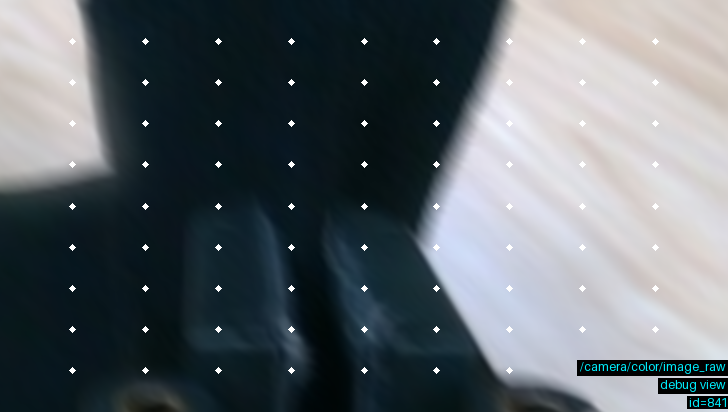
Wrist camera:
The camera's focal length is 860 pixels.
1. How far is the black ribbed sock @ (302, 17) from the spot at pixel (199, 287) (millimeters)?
Estimated: 40 mm.
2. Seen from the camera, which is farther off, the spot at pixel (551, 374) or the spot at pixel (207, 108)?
The spot at pixel (551, 374).
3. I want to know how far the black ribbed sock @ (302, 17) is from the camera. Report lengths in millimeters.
It's about 108 mm away.
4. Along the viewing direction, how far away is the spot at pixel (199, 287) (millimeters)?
84 mm or so.
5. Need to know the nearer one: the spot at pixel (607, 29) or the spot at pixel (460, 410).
The spot at pixel (460, 410) is nearer the lens.
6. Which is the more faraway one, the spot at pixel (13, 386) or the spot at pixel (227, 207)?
I think the spot at pixel (13, 386).
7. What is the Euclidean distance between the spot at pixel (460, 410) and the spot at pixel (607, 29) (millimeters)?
Looks like 265 mm.
